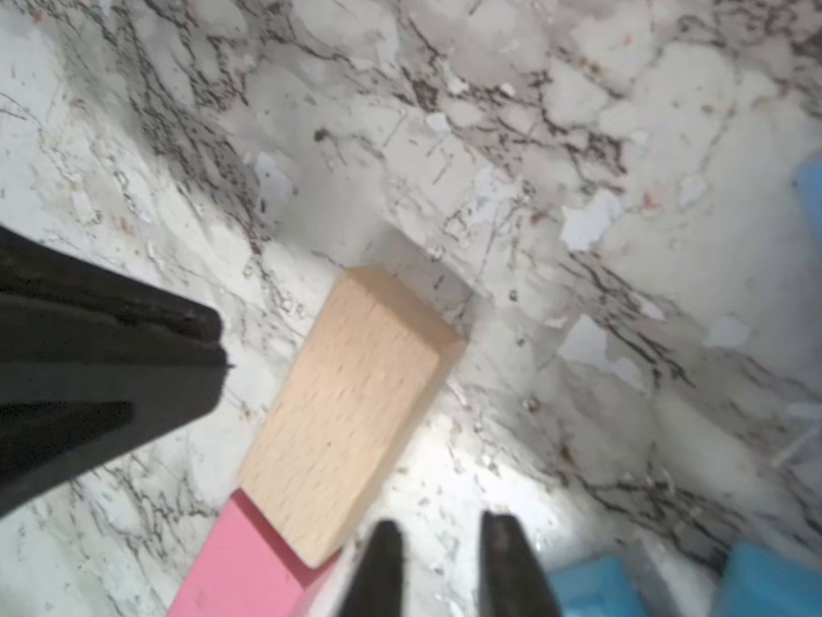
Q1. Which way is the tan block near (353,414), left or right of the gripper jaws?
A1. left

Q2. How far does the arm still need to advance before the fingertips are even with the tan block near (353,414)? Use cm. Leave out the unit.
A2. 2.9

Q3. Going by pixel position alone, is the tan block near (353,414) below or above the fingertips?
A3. above

